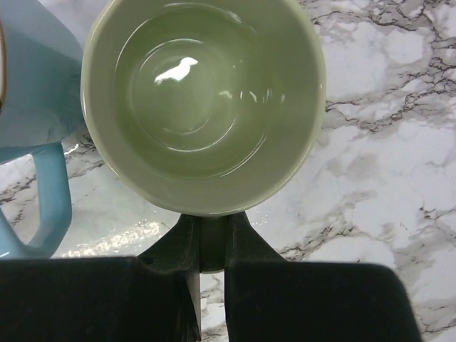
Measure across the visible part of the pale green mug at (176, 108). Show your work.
Physical size ~ 8.4 cm
Edge pixels: (83, 108), (323, 108)
Size in the image = 323 - 83 = 240 px
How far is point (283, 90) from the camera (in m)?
0.126
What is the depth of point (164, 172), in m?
0.130
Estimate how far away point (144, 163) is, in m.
0.122
